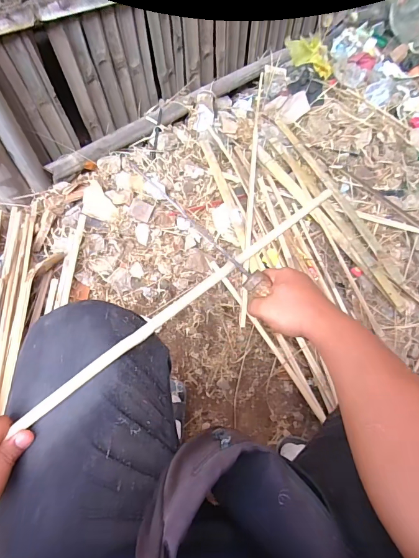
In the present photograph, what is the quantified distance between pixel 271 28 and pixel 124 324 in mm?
1089

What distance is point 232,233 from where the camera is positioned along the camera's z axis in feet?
2.910

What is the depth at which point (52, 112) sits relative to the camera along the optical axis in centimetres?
81.6

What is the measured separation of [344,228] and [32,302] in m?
0.742

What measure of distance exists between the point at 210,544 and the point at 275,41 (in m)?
1.283

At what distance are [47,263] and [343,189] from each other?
748mm

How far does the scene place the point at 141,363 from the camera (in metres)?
0.415

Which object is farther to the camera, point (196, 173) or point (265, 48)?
point (265, 48)

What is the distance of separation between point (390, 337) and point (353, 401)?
53.6 cm

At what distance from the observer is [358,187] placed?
94.2cm

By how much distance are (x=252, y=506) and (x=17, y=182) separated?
0.830 m

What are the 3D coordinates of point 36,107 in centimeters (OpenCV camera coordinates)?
(-38.2, -37.8, 79.0)

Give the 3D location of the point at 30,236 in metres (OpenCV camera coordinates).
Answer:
(-0.407, -0.097, 0.816)

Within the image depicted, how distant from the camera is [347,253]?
86.7 centimetres

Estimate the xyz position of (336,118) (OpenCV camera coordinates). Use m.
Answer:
(0.374, -0.473, 1.057)

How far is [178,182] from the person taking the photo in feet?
3.042

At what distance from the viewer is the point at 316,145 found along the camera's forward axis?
3.319 feet

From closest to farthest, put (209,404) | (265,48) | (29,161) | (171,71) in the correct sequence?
(209,404) < (29,161) < (171,71) < (265,48)

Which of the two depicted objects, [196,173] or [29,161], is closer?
[29,161]

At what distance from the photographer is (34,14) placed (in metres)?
0.665

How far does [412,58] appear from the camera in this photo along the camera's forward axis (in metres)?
1.165

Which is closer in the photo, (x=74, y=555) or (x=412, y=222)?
(x=74, y=555)

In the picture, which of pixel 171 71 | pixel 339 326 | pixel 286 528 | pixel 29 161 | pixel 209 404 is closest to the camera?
pixel 286 528
